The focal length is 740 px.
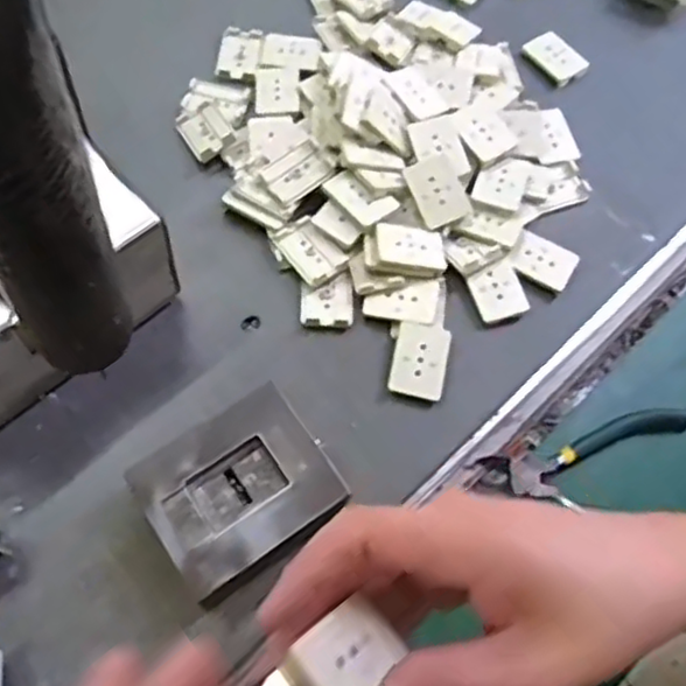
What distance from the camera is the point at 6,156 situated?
15.9 cm

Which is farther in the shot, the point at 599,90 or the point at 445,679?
the point at 599,90

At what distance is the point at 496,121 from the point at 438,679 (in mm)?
301

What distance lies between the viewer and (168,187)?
0.41m

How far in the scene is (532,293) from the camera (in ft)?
1.34

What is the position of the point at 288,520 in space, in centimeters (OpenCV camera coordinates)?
(-2.4, 7.8, 33.3)

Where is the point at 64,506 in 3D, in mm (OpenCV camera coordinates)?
(-131, 77, 350)

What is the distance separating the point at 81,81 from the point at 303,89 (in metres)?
0.14

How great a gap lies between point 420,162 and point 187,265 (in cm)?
14.1

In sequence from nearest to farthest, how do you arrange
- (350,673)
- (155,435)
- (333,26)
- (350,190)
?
(350,673), (155,435), (350,190), (333,26)

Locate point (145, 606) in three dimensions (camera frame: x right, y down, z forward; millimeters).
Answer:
(-87, 115, 333)

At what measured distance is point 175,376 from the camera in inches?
14.98

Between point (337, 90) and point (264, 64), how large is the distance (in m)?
0.06

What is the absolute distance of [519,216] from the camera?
0.41 metres

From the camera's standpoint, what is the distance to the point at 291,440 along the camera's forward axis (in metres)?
0.35

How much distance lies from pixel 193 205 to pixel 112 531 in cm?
17.8

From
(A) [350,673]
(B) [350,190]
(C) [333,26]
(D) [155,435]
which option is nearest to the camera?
(A) [350,673]

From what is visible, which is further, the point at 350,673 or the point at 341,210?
the point at 341,210

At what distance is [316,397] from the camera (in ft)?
1.24

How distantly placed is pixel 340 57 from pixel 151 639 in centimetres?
32.6

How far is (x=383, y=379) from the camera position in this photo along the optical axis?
15.06 inches

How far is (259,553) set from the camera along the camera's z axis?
326mm

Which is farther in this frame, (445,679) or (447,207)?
(447,207)
